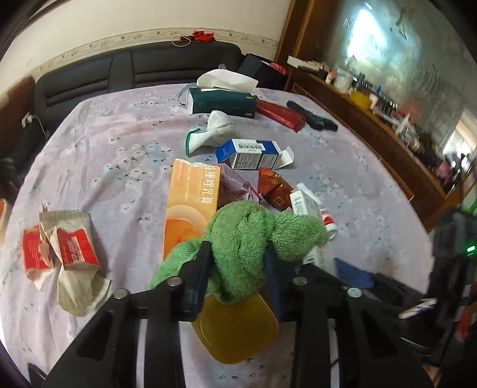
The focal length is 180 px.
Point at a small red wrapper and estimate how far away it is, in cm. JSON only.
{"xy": [274, 187], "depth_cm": 22.1}
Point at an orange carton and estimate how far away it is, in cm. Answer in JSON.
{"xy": [193, 198], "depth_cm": 16.0}
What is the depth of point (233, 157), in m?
0.259
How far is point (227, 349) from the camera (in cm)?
10.4
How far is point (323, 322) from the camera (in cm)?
5.0
